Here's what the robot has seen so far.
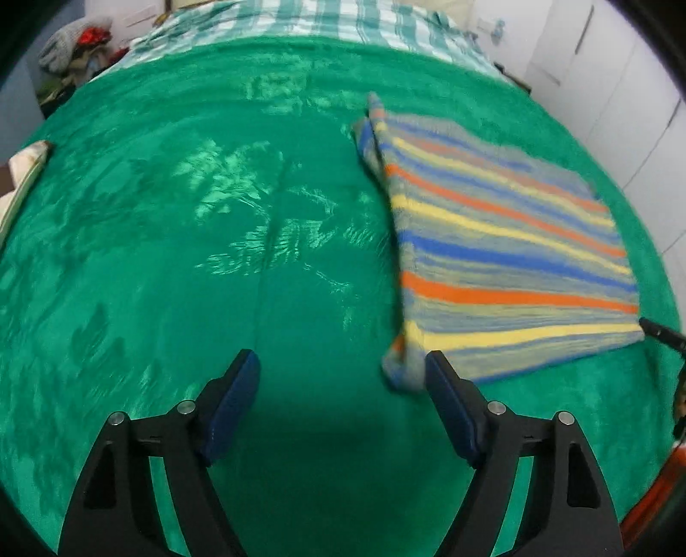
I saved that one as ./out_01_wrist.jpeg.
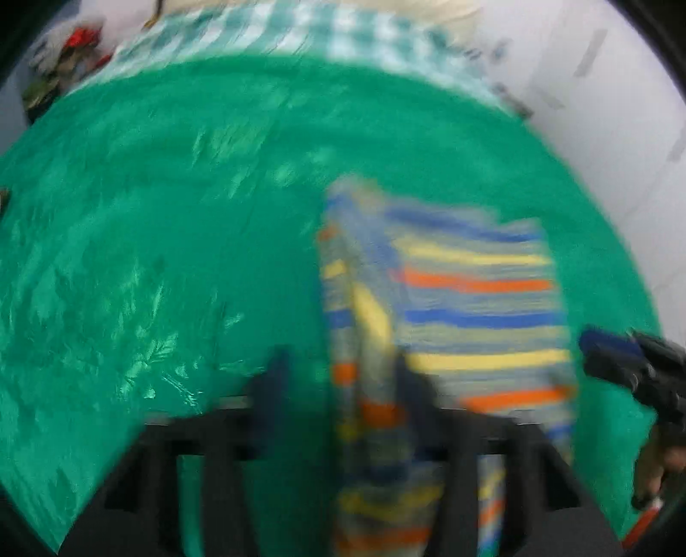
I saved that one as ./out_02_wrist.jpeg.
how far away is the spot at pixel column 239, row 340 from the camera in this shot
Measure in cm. Approximately 11.4 centimetres.
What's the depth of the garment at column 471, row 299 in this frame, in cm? Approximately 15.0 centimetres.
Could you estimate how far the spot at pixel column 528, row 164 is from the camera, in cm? Approximately 33.4 centimetres.
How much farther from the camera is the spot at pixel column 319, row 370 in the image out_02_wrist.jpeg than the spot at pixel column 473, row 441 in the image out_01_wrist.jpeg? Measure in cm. 5.5 centimetres.
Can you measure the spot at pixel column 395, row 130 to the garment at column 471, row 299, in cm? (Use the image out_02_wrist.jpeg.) Approximately 20.9 centimetres.
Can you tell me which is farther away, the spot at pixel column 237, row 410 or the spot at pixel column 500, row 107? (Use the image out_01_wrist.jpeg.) The spot at pixel column 500, row 107.
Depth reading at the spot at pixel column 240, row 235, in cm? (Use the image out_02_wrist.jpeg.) Approximately 14.3 centimetres.
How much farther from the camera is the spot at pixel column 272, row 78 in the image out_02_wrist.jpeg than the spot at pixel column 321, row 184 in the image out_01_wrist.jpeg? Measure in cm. 12.5 centimetres.
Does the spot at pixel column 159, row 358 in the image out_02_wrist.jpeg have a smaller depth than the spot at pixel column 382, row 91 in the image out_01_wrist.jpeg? Yes.
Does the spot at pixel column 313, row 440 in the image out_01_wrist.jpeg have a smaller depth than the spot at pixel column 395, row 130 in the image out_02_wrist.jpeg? Yes.
